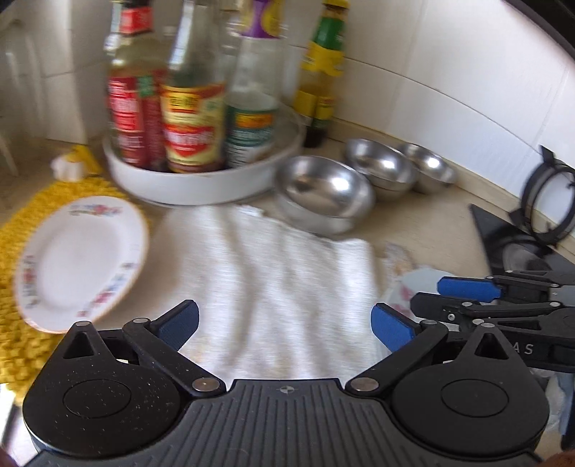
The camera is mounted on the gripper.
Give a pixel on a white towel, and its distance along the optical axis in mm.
(266, 273), 263 mm
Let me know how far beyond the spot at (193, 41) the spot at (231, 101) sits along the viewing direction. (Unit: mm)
Approx. 72 mm
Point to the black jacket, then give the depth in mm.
No black jacket in view, so I can't say.
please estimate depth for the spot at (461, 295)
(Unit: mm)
Approx. 186 mm
